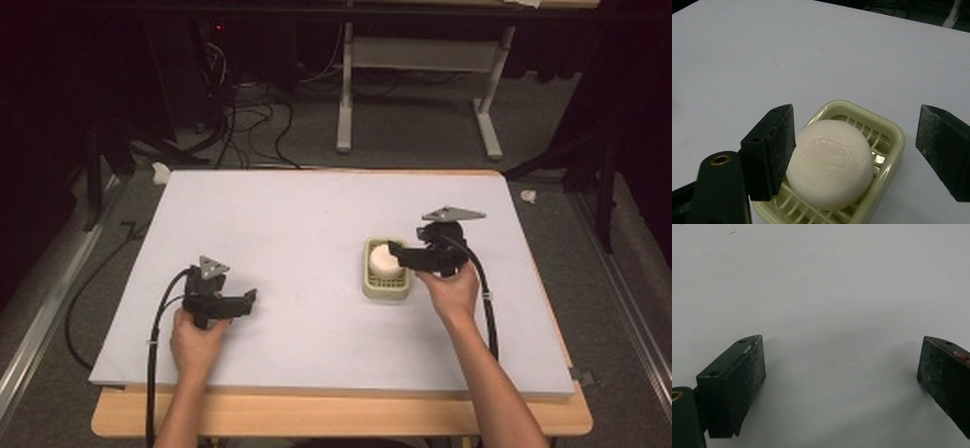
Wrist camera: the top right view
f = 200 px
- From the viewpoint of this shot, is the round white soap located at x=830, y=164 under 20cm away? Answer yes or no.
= Yes
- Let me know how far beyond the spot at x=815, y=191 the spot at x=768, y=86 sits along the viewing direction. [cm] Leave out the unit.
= 14.3
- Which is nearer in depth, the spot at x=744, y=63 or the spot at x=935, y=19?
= spot at x=744, y=63
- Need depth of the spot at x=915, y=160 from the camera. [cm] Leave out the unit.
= 18.3
